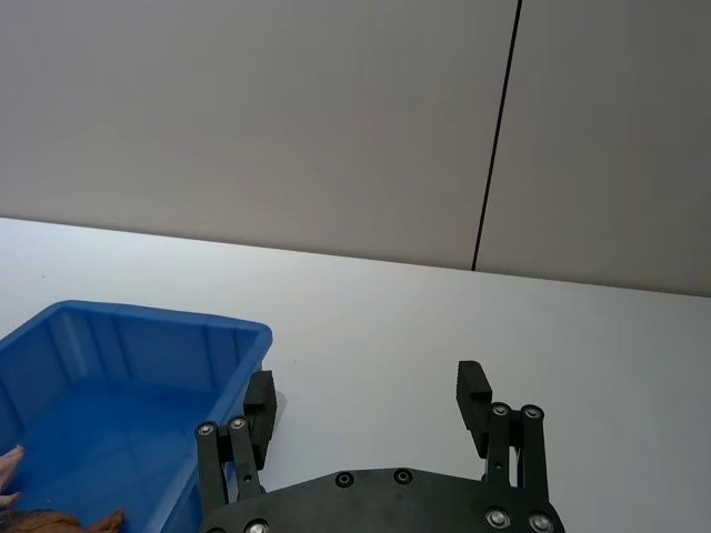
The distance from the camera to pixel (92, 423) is 323 millimetres.
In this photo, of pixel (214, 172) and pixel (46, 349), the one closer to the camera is pixel (46, 349).
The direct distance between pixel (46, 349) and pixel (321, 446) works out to 219 millimetres.
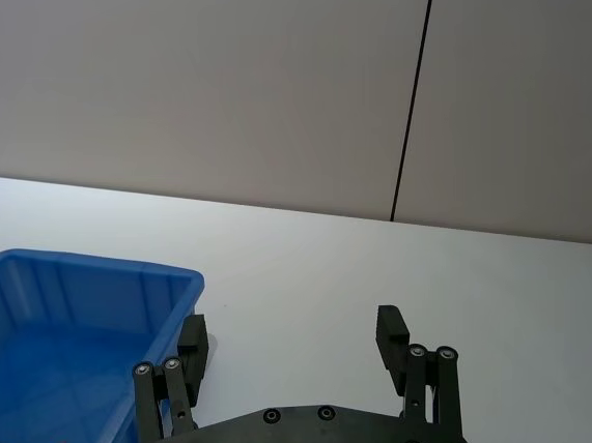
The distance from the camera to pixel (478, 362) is 354 millimetres.
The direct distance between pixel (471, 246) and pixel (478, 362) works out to 202 millimetres.
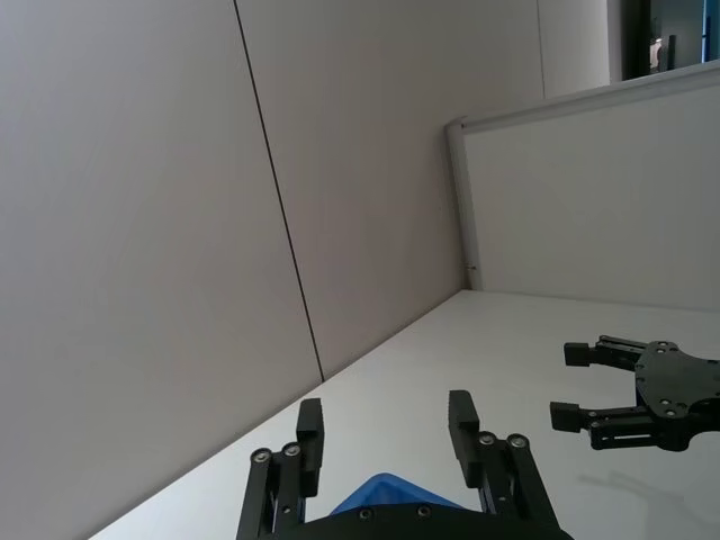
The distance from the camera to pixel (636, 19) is 1797 millimetres.
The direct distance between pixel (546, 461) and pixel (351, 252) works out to 415 millimetres.
